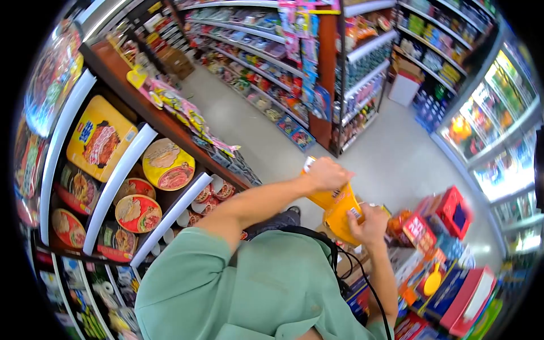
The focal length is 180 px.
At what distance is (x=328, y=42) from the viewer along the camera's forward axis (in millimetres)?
585

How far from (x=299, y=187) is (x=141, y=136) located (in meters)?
0.415

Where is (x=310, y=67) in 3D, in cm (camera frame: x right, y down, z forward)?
(14.6, -50.3, 75.6)

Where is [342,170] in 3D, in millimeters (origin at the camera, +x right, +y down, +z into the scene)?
(161, 4, 440)

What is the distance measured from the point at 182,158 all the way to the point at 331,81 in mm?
777

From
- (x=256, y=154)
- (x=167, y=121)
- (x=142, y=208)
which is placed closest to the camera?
(x=167, y=121)

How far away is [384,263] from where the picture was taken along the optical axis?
1.057 ft

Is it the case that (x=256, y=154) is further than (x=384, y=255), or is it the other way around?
(x=256, y=154)

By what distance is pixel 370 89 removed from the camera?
110.2 cm

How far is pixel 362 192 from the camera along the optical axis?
1.444 meters

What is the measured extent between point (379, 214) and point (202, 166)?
53.0 centimetres

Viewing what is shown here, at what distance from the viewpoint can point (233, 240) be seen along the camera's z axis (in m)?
0.285

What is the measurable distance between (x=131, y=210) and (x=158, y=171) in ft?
0.541

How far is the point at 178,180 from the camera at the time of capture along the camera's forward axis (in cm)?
50.7

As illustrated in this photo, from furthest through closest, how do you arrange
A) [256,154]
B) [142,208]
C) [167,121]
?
[256,154]
[142,208]
[167,121]

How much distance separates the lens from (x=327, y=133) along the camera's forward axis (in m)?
1.315

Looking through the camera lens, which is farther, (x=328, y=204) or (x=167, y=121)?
(x=328, y=204)

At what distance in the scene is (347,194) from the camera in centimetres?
42.9

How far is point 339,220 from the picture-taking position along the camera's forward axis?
426 millimetres

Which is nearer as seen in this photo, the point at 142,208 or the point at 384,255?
the point at 384,255

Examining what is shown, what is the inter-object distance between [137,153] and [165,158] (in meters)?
0.135

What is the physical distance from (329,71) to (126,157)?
34.84 inches

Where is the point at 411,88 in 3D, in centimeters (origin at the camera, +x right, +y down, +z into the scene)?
(134.6, -83.3, 128.1)
